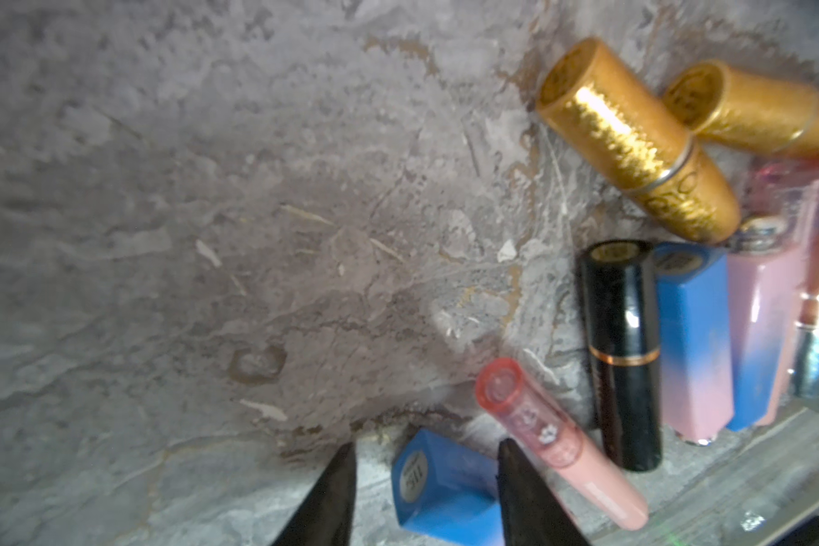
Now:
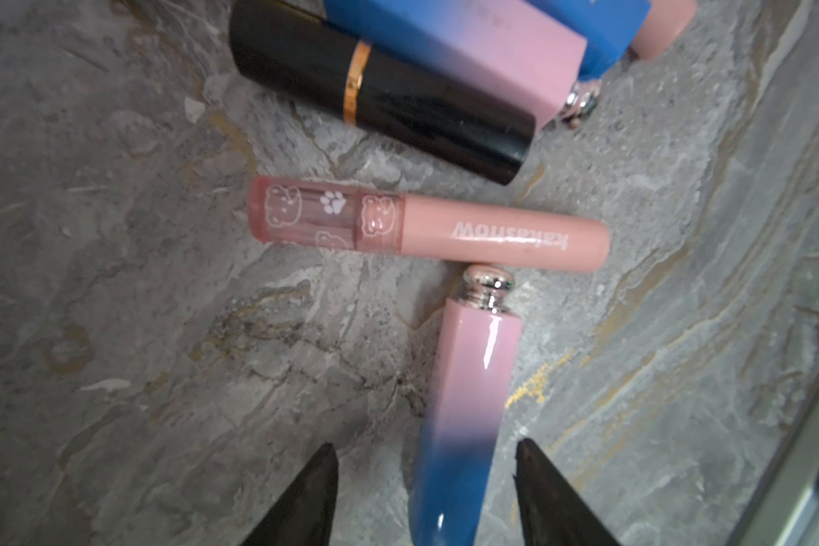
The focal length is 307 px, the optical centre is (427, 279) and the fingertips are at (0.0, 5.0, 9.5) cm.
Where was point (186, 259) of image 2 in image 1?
[409, 353]
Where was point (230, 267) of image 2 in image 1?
[433, 378]
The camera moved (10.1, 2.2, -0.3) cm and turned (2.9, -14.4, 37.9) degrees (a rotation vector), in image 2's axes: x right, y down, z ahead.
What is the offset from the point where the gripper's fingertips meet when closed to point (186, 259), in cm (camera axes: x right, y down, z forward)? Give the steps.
Same point in image 1: (409, 353)
Lens distortion: small
Without the rotation = (409, 353) rotated by (-2.9, 14.4, -37.9) degrees = (539, 341)
Shift in x = 539 − 186 = 353 px
Pixels from centre = 539 − 427 = 112 px
Depth = (focal length × move right − pixels from centre × move ahead) / shift = (307 × 10.1 − 112 × (-0.3)) / 353 = (3100.7 − (-33.6)) / 353 = 3134.3 / 353 = 8.9 cm
Right of the camera = (x − centre x) × depth / focal length = (186 − 427) × 8.9 / 307 = -7.0 cm
Down from the camera = (y − centre y) × depth / focal length = (259 − 279) × 8.9 / 307 = -0.6 cm
From the fingertips = (right, down, depth) − fingertips = (-7.0, -0.6, 8.9) − (0.0, 5.0, 9.5) = (-7.0, -5.6, -0.6) cm
Between the fingers? no
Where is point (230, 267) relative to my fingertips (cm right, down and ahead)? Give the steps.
Same point in image 1: (433, 378)
Lens distortion: small
Without the rotation = (433, 378) rotated by (-2.9, 14.4, -37.9) degrees = (578, 349)
Shift in x = 578 − 230 = 348 px
Pixels from centre = 578 − 427 = 151 px
Depth = (focal length × move right − pixels from centre × move ahead) / shift = (307 × 10.1 − 151 × (-0.3)) / 348 = (3100.7 − (-45.3)) / 348 = 3146 / 348 = 9.0 cm
Right of the camera = (x − centre x) × depth / focal length = (230 − 427) × 9.0 / 307 = -5.8 cm
Down from the camera = (y − centre y) × depth / focal length = (267 − 279) × 9.0 / 307 = -0.4 cm
From the fingertips = (right, down, depth) − fingertips = (-5.8, -0.4, 9.0) − (0.0, 5.0, 9.5) = (-5.8, -5.4, -0.5) cm
Between the fingers? no
